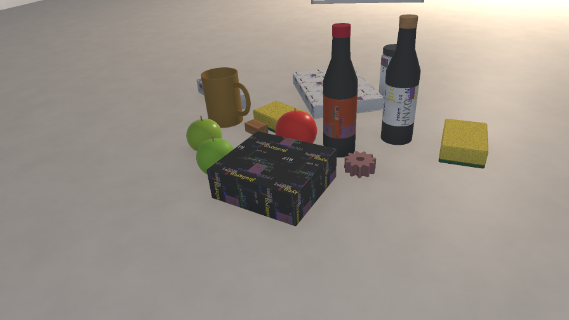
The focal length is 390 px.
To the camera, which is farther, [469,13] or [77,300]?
[469,13]

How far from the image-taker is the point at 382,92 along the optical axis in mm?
930

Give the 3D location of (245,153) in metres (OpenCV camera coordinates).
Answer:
(-0.064, -0.011, 0.643)

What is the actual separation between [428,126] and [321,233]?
1.298 ft

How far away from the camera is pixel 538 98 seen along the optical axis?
0.898 metres

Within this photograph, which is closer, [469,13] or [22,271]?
[22,271]

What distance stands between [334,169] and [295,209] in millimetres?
136

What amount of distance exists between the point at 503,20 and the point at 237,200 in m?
1.463

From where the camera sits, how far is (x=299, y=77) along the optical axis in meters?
1.017

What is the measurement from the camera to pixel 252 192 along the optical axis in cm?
57.8

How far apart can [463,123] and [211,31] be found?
4.026ft

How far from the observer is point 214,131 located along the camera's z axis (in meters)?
0.738

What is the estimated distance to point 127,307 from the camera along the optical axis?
460 millimetres

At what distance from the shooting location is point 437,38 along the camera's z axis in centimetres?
137.1

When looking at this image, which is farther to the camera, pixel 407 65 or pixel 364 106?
pixel 364 106

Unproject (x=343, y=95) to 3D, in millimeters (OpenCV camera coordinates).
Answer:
(100, -109, 660)

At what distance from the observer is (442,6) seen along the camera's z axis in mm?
1829
